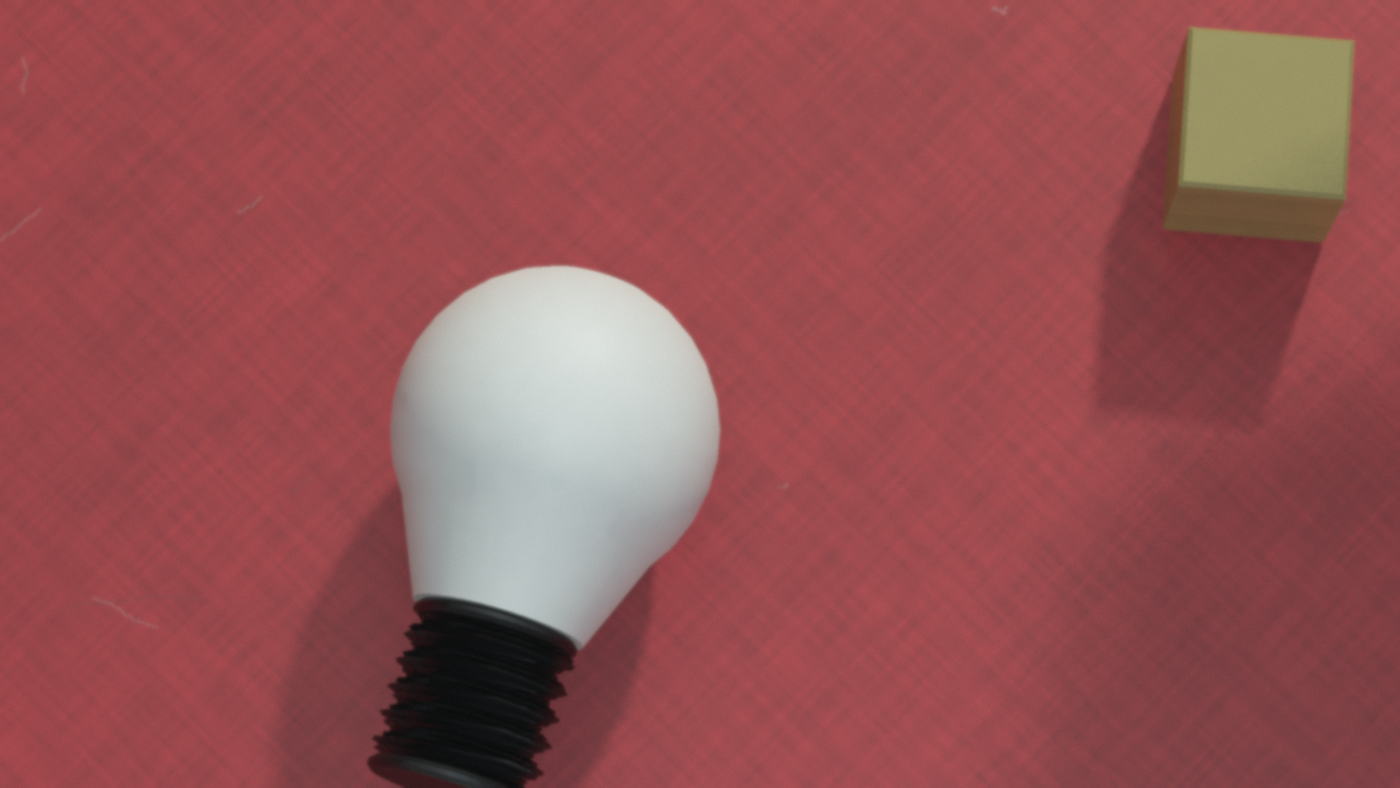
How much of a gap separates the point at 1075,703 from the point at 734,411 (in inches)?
2.72

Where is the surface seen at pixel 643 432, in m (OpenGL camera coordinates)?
(-0.008, -0.006, -0.627)

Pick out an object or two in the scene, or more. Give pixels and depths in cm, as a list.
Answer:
- block (1258, 134): 65.7 cm

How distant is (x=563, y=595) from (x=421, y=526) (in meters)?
0.02

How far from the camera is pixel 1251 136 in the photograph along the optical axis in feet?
2.15

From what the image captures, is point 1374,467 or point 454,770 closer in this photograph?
point 454,770

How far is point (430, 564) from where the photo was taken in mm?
632

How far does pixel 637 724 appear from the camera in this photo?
0.66m

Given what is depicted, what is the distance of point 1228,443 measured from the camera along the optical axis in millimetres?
671

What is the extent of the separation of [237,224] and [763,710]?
11.2 centimetres

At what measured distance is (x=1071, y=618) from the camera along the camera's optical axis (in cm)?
66.5

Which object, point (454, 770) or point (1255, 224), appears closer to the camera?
point (454, 770)

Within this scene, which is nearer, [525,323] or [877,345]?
[525,323]

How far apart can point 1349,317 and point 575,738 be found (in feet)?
0.45

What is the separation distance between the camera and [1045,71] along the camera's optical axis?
0.69 metres

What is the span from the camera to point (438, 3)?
0.69 m

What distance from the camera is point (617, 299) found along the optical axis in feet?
2.08

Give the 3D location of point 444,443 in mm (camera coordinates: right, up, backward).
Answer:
(-37, -7, -628)
